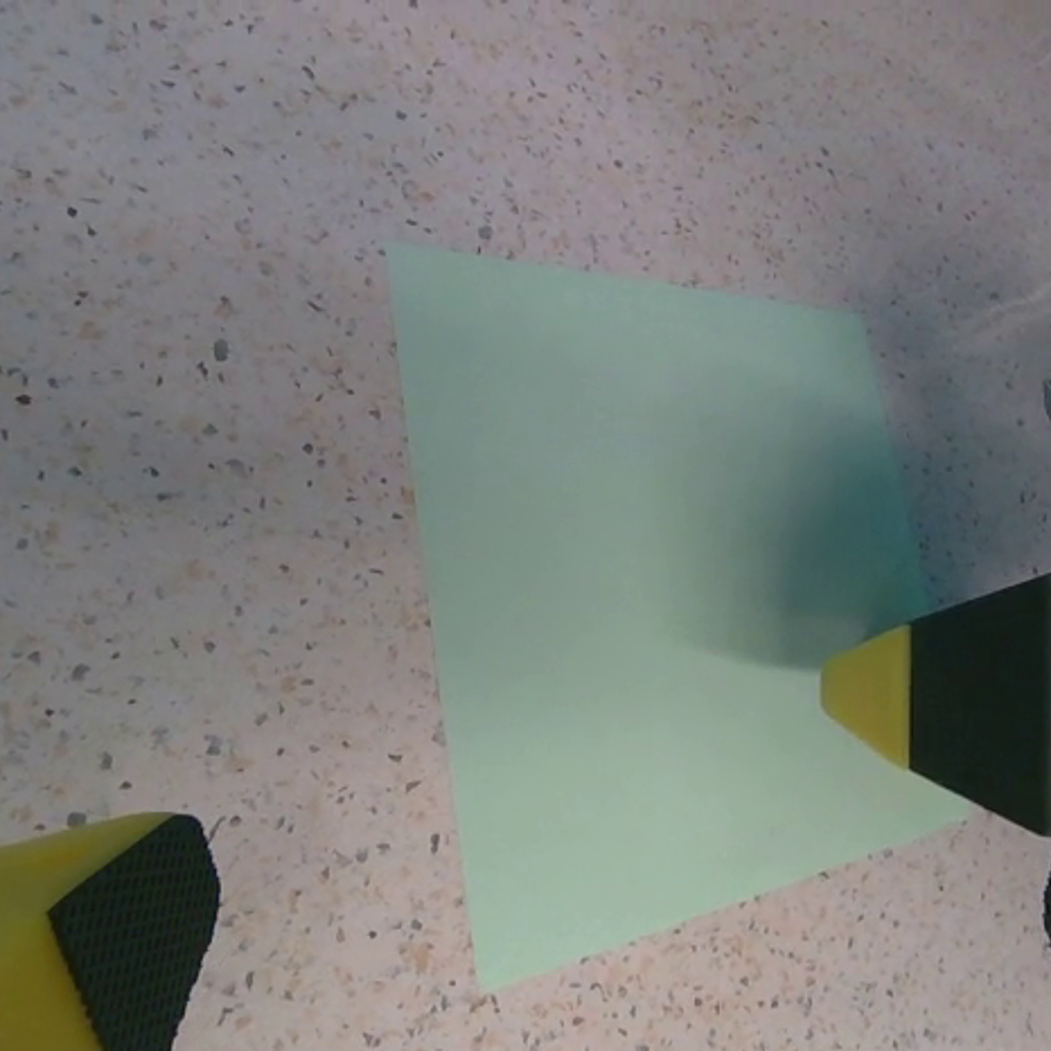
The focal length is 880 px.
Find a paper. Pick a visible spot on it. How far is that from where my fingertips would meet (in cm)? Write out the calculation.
Where the fingertips would meet: pixel (629, 862), depth ~ 9.3 cm
Paper: pixel (659, 495), depth ~ 26.4 cm
Forward = object depth - fingertip depth = 26.4 - 9.3 = 17.1 cm
Right of the fingertips ~ 1.1 cm
Down from the fingertips ~ -4.8 cm
Total distance = sqrt(forward**2 + right**2 + down**2) = sqrt(17.1**2 + 1.1**2 + (-4.8)**2) = 17.8 cm
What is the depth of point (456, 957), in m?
0.20
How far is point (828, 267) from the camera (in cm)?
33.6
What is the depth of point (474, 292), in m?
0.24
